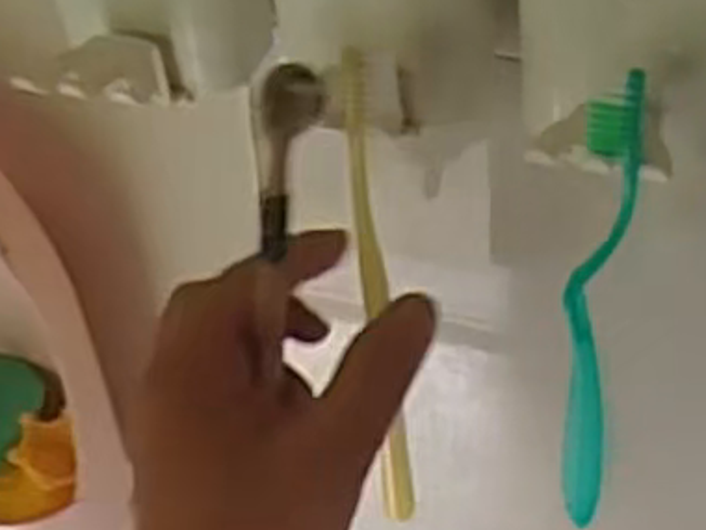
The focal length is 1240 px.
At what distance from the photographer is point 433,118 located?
15.75 inches

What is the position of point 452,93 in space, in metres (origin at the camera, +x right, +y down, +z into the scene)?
(0.032, -0.055, 0.398)

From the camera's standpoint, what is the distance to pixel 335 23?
385 millimetres

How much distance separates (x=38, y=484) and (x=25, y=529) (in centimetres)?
2.1

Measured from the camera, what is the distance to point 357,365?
36.5 cm

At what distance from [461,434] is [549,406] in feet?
0.16

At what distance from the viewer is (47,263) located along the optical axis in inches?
19.78

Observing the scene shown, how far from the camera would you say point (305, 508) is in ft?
1.16

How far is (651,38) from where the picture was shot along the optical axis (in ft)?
1.15

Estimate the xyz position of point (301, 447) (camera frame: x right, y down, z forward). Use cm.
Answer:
(-1.4, 5.1, 35.4)

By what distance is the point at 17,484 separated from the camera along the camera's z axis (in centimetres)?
55.3

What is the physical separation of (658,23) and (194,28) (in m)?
0.15

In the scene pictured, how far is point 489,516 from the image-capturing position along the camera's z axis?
65.5 cm

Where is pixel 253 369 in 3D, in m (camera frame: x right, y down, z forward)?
(-0.030, 0.032, 0.384)

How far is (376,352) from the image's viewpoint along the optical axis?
0.37 metres
